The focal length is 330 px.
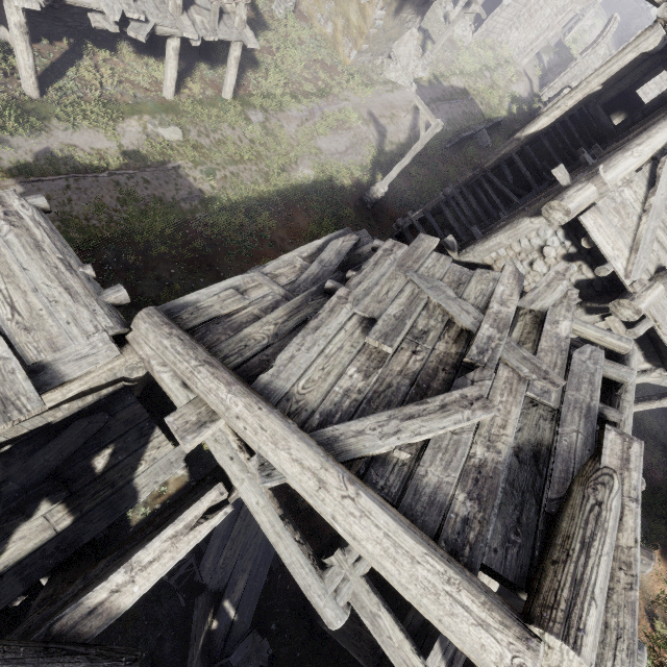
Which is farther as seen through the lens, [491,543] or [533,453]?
[533,453]

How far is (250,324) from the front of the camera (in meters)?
4.74

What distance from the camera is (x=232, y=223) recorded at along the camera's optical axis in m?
12.2

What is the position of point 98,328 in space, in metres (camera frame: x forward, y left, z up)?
(4.22, 2.98, 0.06)

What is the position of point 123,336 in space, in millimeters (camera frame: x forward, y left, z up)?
(4527, 2851, -35)

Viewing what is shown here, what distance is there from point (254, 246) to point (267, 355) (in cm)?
895

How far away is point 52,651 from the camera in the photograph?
305 cm

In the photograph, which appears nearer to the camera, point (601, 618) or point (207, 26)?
point (601, 618)

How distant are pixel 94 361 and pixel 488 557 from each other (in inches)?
185

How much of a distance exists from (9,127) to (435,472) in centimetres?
1370

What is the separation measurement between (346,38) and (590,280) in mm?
19900

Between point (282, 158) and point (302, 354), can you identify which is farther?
point (282, 158)

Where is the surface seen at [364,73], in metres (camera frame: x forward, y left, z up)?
(20.58, -1.90, 16.04)

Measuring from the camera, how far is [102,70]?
38.3ft

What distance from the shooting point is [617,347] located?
4.80 m

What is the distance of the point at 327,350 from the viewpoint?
4.25 meters

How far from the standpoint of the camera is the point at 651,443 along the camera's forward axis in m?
15.6

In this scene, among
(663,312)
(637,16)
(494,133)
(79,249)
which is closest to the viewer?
(663,312)

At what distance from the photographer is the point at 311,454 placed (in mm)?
3146

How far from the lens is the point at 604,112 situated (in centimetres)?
1313

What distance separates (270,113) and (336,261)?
512 inches

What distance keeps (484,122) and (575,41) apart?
116 ft

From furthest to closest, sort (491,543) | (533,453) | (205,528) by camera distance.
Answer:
1. (205,528)
2. (533,453)
3. (491,543)
